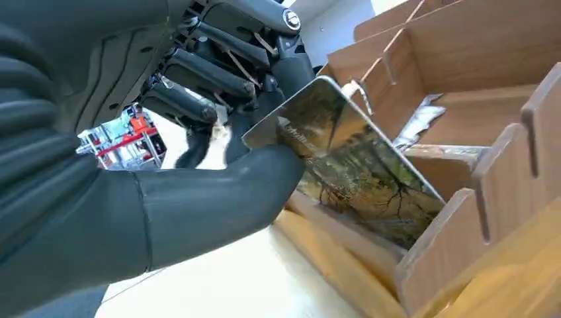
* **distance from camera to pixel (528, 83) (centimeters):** 14.6
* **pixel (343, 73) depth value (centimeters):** 26.9
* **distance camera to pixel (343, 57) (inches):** 10.2
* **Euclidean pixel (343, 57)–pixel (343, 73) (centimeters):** 1.5
